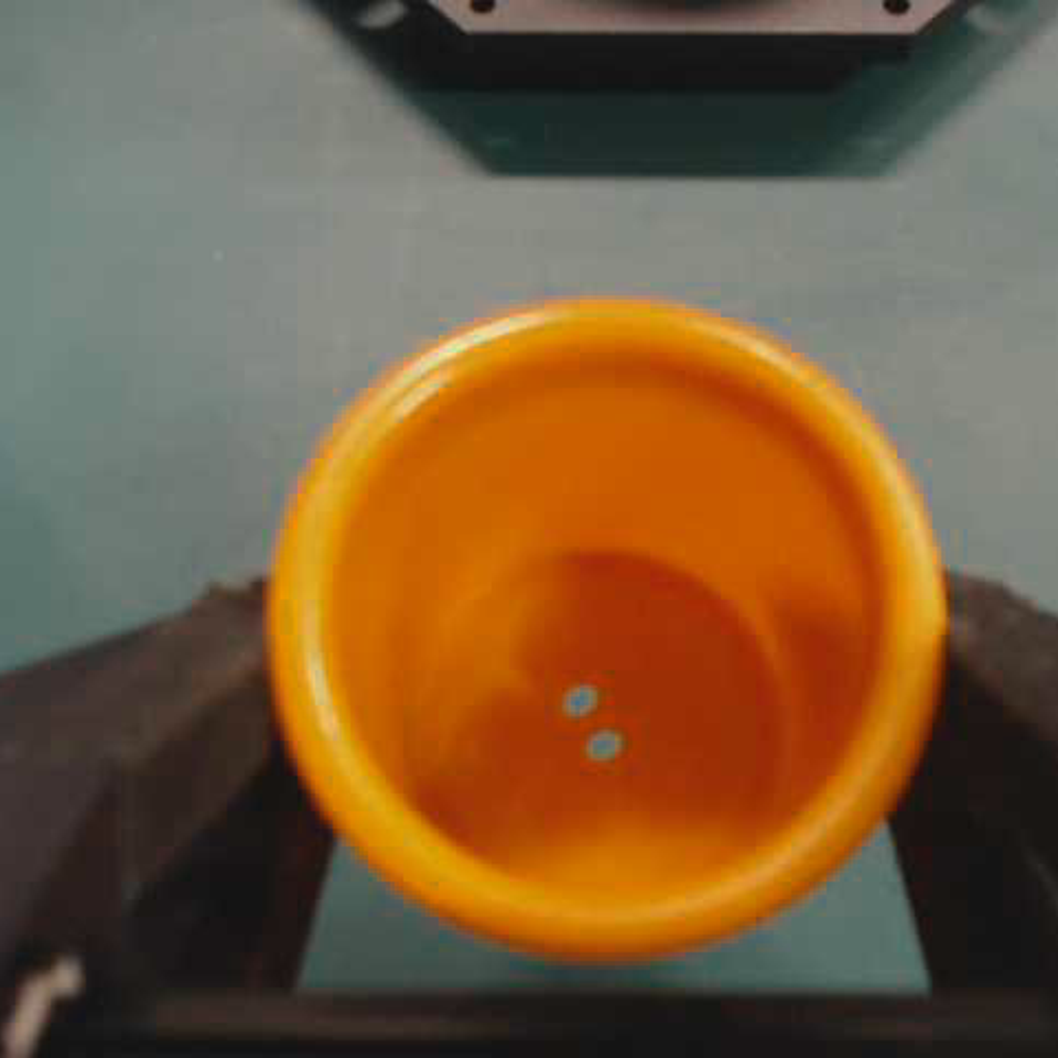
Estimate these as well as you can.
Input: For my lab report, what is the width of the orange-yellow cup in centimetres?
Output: 5.5 centimeters
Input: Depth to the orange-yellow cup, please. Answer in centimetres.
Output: 15.6 centimeters
